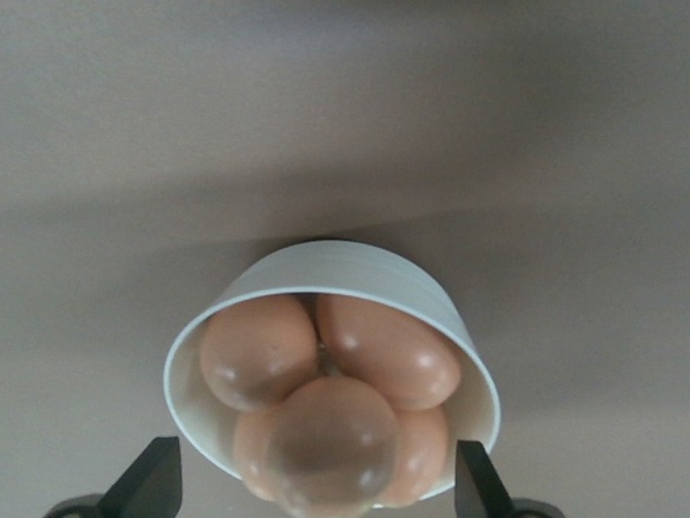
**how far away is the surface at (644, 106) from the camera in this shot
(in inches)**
~6 in.

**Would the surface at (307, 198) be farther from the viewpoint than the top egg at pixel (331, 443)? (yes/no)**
Yes.

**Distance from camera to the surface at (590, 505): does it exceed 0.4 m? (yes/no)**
No.

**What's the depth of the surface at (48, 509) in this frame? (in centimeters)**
~34 cm.

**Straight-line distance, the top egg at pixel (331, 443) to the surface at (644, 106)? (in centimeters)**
~14 cm.

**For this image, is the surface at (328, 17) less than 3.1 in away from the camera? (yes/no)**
No.

